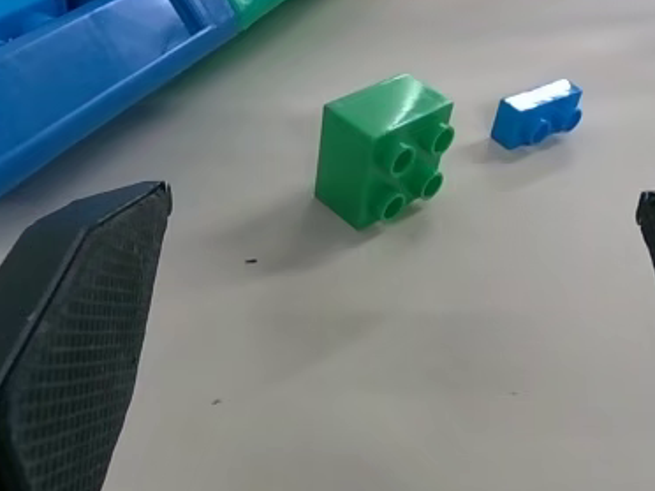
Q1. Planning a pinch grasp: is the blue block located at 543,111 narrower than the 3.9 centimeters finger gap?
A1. Yes

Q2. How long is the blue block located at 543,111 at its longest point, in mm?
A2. 32 millimeters

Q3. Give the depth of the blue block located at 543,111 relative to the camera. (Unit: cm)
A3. 22.4 centimeters

